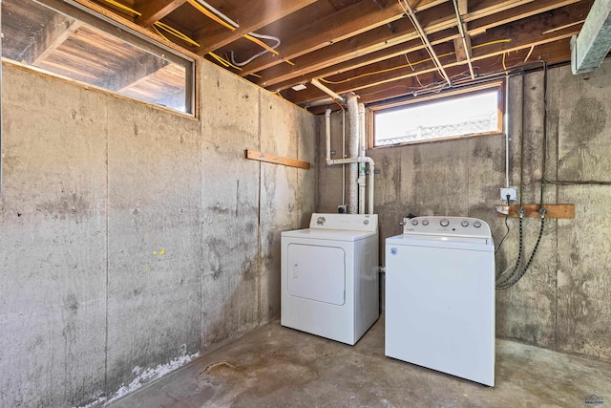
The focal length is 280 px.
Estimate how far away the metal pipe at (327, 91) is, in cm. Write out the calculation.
Edges: (311, 79), (343, 101)
Physical size ~ 39.6 cm
Size in pixels = sqrt((343 - 311)**2 + (101 - 79)**2) = 39 px
Depth = focal length * physical size / size in pixels = 280 * 39.6 / 39 = 284.3 cm
